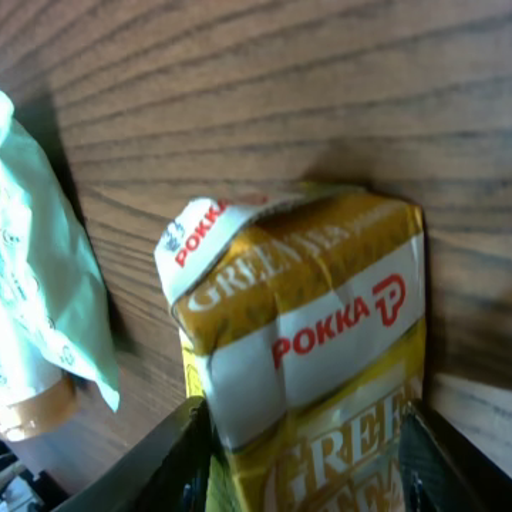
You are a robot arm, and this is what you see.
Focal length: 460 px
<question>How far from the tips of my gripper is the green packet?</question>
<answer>About 5.6 inches</answer>
